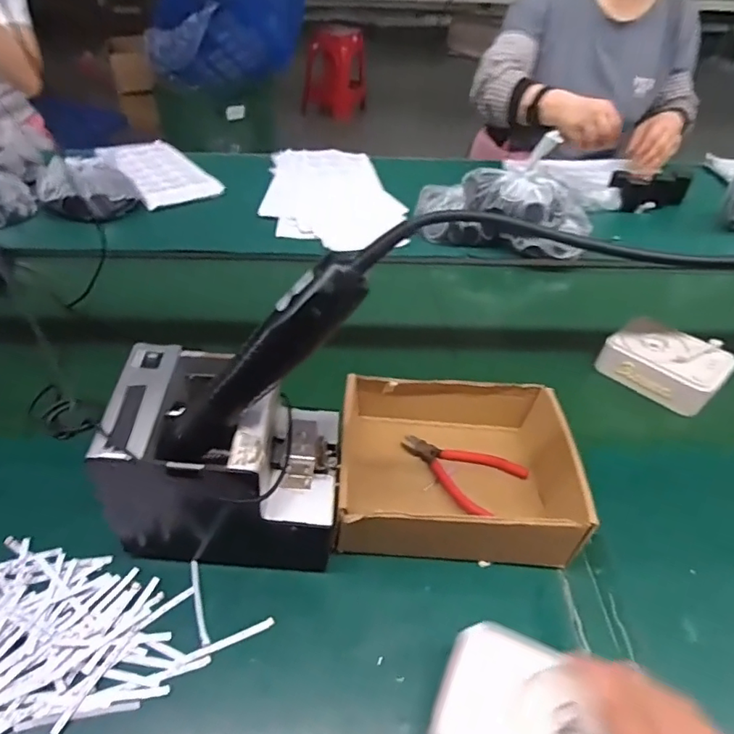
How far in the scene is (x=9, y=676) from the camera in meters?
0.365

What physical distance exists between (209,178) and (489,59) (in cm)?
60.9

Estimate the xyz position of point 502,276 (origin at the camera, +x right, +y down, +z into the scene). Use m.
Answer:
(0.222, -0.144, 0.948)

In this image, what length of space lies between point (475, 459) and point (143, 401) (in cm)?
34.3

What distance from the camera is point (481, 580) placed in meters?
0.478

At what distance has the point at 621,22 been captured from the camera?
48.57 inches

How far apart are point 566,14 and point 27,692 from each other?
142.0 cm

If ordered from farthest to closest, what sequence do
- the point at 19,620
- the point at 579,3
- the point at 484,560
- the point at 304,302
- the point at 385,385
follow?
the point at 579,3 > the point at 385,385 > the point at 484,560 > the point at 19,620 > the point at 304,302

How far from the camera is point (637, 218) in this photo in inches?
41.92

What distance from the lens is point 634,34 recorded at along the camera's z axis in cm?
125.0

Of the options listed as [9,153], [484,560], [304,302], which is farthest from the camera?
[9,153]

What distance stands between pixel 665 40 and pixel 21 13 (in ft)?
4.484

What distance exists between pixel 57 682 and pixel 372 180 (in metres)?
0.967

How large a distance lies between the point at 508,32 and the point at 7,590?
1.295 metres

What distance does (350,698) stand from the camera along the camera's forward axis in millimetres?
394

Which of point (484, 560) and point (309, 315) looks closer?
point (309, 315)

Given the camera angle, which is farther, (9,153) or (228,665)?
(9,153)

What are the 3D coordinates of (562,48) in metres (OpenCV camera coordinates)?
(0.392, -0.642, 1.232)

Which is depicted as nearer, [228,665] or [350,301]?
[350,301]

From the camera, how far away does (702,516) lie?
2.520 feet

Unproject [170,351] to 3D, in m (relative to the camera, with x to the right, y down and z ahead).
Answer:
(-0.164, -0.012, 0.436)

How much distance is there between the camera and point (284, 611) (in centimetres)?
42.9

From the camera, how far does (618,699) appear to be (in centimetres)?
33.4
